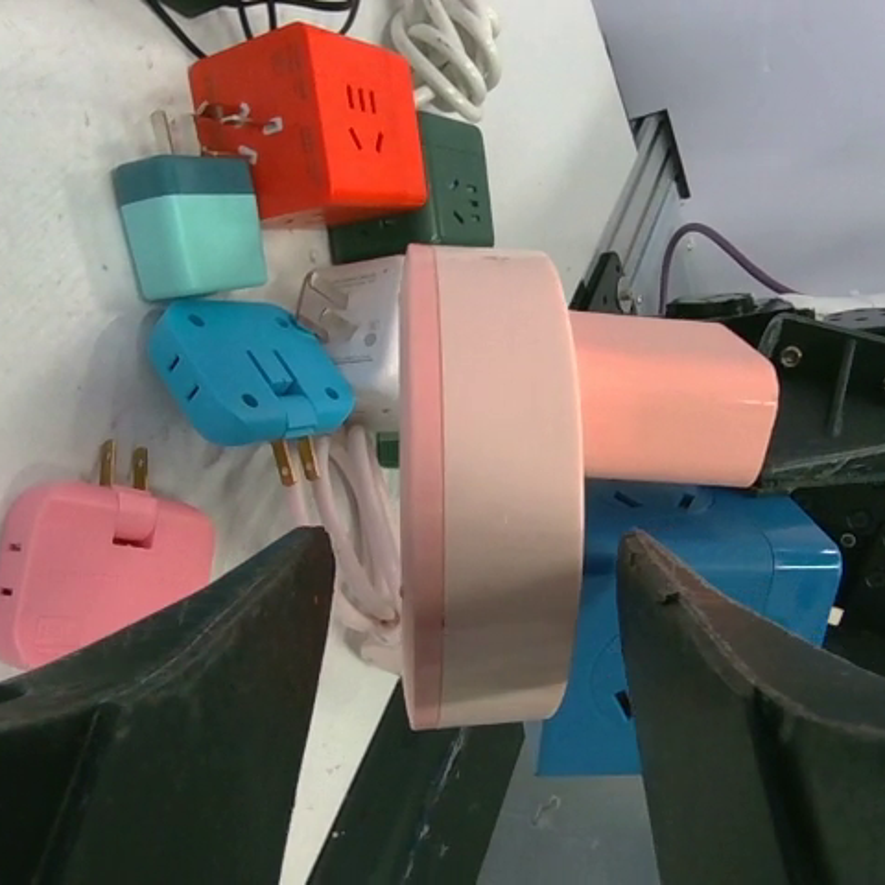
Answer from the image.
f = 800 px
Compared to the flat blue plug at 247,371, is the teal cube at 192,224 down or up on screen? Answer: up
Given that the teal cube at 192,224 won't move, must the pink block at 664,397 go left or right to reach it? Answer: left
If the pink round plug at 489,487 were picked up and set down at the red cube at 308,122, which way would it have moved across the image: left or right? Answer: left
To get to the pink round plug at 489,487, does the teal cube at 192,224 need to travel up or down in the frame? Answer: down
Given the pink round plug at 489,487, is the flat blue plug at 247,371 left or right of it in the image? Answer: left
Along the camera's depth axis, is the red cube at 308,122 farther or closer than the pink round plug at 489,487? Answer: farther
